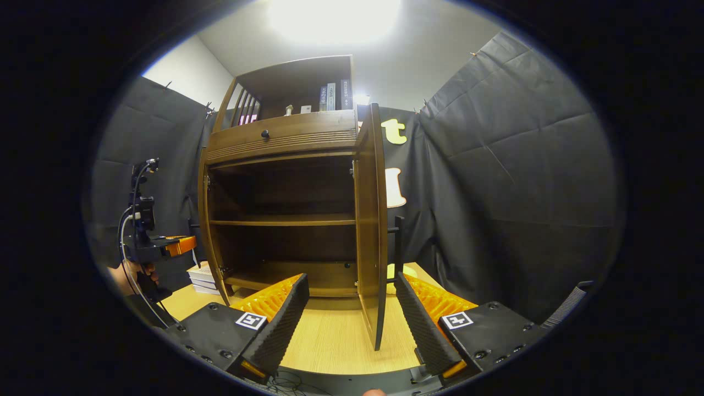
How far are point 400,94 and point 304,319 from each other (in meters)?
2.045

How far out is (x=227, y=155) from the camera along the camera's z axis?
47.2 cm

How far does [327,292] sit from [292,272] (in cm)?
24.0

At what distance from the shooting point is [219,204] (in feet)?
1.846

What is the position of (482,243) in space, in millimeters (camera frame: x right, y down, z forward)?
(658, 244, 709)

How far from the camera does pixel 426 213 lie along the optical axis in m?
1.182

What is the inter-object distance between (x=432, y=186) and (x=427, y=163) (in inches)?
8.96

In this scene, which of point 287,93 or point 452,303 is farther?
point 287,93

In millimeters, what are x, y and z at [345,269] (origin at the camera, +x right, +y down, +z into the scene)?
(-38, 343, 744)

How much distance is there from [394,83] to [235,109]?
156.3 centimetres

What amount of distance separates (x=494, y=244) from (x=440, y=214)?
1.392 ft

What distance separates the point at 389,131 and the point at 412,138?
0.199 metres

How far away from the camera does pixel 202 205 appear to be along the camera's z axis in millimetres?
459

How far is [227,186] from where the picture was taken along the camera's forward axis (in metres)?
0.619

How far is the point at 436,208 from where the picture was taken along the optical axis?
1.032 metres

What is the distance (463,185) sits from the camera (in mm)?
835

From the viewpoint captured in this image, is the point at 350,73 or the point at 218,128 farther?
the point at 350,73

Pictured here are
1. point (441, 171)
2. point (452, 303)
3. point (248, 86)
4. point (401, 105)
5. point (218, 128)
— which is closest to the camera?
point (452, 303)

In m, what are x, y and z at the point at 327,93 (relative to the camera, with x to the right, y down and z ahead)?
(-0.116, -0.536, 0.634)

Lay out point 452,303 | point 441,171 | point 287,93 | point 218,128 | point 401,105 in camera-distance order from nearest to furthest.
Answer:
point 452,303 → point 218,128 → point 287,93 → point 441,171 → point 401,105

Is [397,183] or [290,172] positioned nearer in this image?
[290,172]

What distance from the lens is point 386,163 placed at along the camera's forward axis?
1280 mm

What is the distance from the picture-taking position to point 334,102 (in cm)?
62.6
